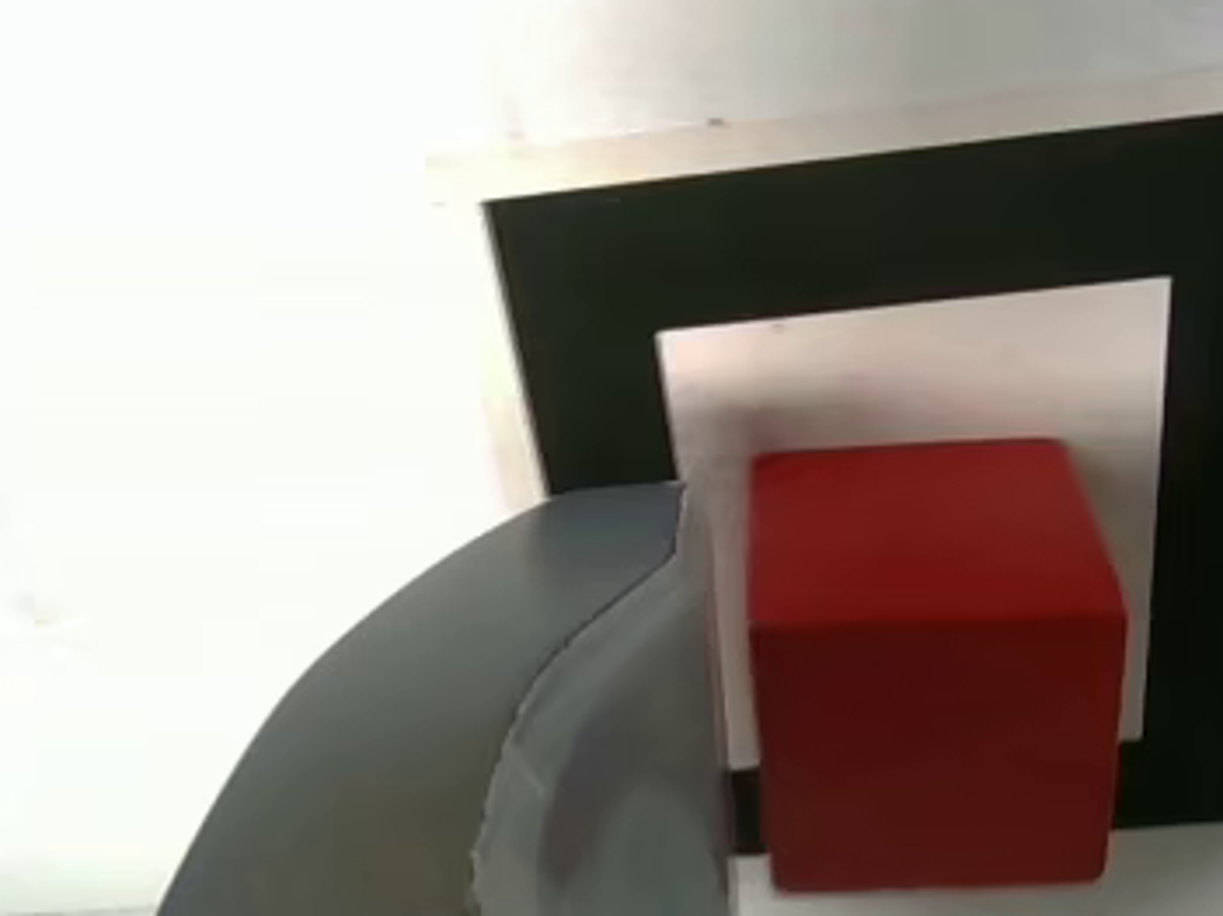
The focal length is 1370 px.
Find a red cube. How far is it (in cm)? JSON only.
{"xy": [939, 621], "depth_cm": 14.2}
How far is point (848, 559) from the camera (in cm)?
15.3
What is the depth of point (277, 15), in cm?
14.8
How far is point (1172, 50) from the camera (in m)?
0.146
